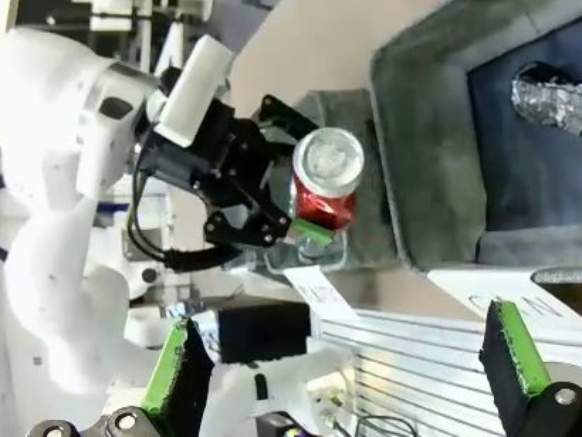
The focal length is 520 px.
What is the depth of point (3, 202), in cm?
496.9
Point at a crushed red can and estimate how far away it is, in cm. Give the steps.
Position in the image: (330, 159)
Opposite edges: (294, 171), (358, 184)
Size in the image = √((358 - 294)² + (184 - 171)²) = 65 px
Real size ≈ 4.9 cm
Distance from the camera = focal length × real size / size in the image = 520 × 4.9 / 65 = 39.2 cm
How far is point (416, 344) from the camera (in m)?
0.851
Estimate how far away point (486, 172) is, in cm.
49.1
